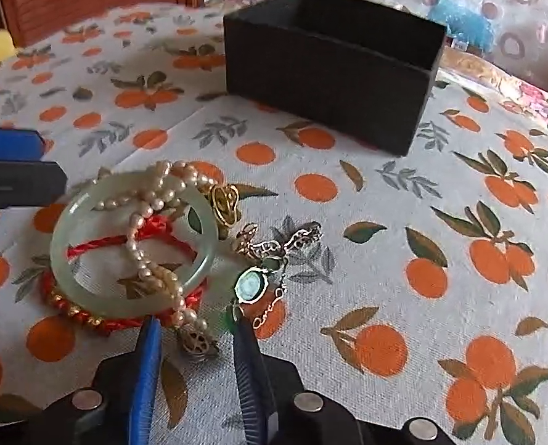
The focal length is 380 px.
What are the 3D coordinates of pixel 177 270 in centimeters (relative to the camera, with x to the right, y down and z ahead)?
(-3.8, 1.9, 14.9)

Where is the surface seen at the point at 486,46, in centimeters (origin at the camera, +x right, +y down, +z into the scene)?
(111.3, -86.4, 154.5)

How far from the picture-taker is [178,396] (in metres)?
0.115

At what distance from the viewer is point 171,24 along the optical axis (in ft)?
1.147

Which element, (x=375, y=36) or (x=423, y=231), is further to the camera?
(x=375, y=36)

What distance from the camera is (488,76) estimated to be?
107.7 centimetres

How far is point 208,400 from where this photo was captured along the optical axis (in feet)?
0.379

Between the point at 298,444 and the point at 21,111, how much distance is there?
0.280 meters

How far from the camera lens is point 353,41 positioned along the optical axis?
29.0cm

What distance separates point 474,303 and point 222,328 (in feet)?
0.366

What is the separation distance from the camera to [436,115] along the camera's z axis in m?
0.258

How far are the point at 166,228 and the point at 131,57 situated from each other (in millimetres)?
208

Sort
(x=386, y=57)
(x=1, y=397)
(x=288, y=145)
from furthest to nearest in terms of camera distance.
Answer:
(x=288, y=145) → (x=386, y=57) → (x=1, y=397)

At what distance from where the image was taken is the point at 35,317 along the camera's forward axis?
126 mm

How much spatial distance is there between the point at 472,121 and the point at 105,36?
0.351m

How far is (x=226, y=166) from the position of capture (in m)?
0.195

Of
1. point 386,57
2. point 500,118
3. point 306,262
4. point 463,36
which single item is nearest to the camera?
point 306,262

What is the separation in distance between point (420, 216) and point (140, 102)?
188mm

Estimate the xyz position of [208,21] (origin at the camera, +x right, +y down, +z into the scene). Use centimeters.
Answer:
(-6.0, -21.2, 35.6)

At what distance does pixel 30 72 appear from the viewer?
0.275 meters

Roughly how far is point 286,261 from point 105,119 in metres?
0.153

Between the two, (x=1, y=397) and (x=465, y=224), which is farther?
(x=465, y=224)

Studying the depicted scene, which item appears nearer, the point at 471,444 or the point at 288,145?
the point at 471,444
